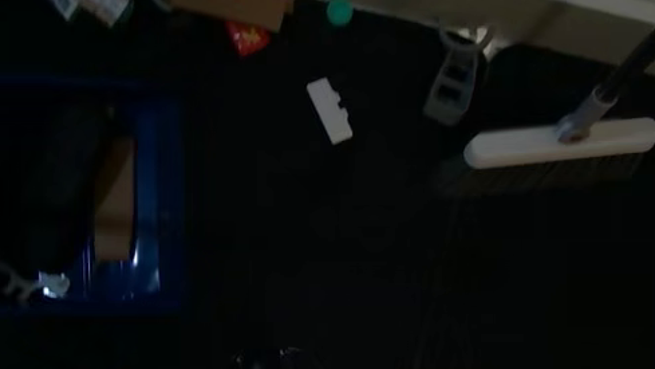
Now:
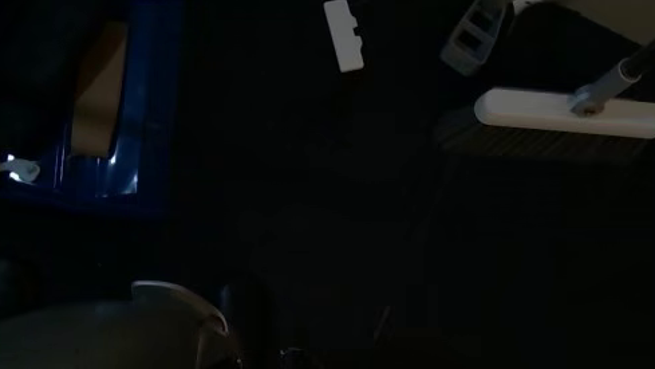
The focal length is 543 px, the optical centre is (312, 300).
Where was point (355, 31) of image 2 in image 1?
[340, 105]
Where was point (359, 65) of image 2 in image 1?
[348, 134]
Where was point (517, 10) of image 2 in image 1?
[489, 57]
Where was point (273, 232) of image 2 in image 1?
[294, 302]
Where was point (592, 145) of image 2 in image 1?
[588, 167]
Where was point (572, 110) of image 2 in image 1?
[559, 140]
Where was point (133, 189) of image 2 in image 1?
[156, 284]
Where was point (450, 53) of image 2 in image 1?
[433, 107]
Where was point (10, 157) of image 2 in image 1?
[41, 275]
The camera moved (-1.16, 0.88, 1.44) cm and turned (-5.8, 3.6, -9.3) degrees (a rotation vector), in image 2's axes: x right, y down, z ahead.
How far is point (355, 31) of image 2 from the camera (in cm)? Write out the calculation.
Match in image 1: (340, 105)
Lens distortion: small
Corrected for the turn = (340, 105) rotated by (5.8, -3.6, 9.3) degrees = (343, 46)
Parallax in y = 46 - 31 = 15 px
Pixels from centre = 46 - 300 = -254 px
Depth = (focal length * move down - pixels from centre * move ahead) / parallax = (543 * 0.88 - (-254) * 1.44) / 15 = (477.84 - (-365.76)) / 15 = 843.6 / 15 = 56.2 cm
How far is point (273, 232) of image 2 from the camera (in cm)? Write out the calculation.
Match in image 1: (294, 302)
Lens distortion: small
Corrected for the turn = (294, 302) rotated by (5.8, -3.6, 9.3) degrees = (264, 241)
Parallax in x = 264 - 273 = -9 px, too small to triangulate
Depth by eye ≈ 58.1 cm
